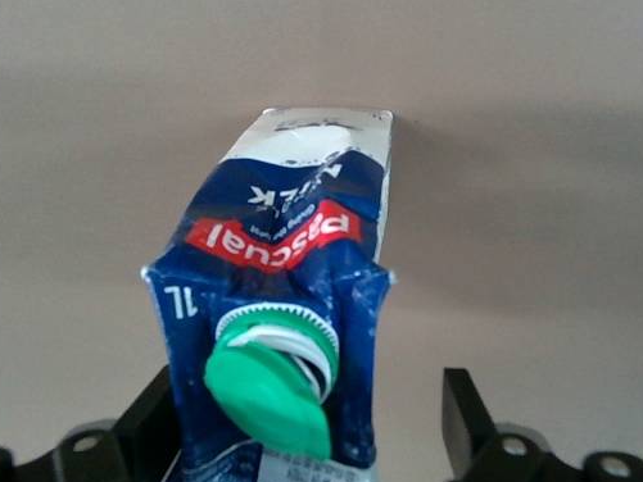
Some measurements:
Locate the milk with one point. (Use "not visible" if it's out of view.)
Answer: x=286, y=267
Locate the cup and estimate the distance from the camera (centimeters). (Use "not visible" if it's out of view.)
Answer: not visible
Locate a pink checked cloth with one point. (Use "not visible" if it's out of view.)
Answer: not visible
